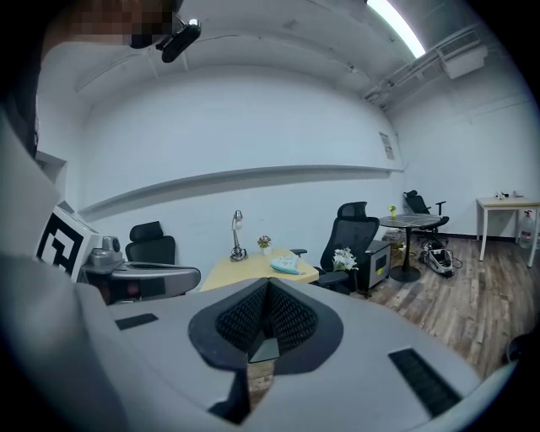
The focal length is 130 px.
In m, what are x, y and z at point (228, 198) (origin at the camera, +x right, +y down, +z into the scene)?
(-0.408, -0.158, 1.240)

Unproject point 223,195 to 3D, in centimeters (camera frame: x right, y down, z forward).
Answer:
(-45.8, -19.1, 122.8)

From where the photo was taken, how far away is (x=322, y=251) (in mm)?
1513

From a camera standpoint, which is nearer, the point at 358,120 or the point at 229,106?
the point at 229,106

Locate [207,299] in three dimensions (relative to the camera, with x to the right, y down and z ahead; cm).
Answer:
(-3.6, 5.0, 6.2)

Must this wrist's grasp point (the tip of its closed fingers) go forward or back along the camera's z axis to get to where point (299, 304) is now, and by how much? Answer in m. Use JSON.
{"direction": "back", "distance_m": 0.039}

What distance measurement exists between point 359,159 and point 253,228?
181.9 centimetres

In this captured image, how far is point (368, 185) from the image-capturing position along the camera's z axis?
181.6 cm

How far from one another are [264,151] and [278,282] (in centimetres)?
129.5

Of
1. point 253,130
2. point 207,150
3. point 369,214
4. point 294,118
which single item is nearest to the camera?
point 207,150

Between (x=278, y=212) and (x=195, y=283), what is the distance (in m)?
1.261

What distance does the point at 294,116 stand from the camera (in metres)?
1.314

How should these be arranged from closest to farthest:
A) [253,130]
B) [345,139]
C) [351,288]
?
1. [351,288]
2. [253,130]
3. [345,139]

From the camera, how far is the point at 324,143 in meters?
1.413

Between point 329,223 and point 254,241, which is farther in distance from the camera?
point 329,223

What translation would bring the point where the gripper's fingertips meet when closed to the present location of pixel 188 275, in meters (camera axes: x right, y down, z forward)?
(-0.089, 0.020, 0.022)

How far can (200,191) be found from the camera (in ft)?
3.831

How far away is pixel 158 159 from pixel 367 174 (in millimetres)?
2893

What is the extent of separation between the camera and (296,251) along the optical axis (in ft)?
3.970

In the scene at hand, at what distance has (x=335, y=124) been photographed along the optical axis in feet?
4.918

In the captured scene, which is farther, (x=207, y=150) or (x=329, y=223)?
(x=329, y=223)

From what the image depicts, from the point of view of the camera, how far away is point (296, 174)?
1.450m

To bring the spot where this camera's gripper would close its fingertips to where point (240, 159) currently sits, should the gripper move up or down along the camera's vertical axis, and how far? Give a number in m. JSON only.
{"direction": "up", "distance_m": 0.575}

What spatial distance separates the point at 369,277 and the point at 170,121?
2612mm

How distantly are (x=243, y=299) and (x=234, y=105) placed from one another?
1.649 metres

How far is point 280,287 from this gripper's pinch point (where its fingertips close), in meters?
0.024

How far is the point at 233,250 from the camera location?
100.7 centimetres
